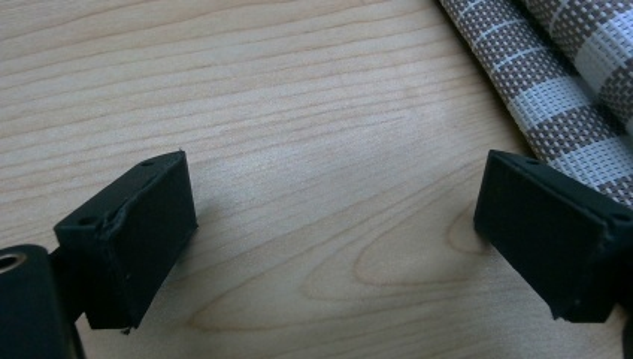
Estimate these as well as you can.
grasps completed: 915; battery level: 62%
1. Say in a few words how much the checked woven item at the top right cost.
Can't tell from the photo.
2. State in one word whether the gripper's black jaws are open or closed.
Open
3. Checking: how far is the folded mat at pixel (568, 83) from my camera right now? In mm, please. Roughly is fine.
Approx. 103 mm
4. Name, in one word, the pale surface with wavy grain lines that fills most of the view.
Table
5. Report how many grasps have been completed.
915 grasps have been completed.
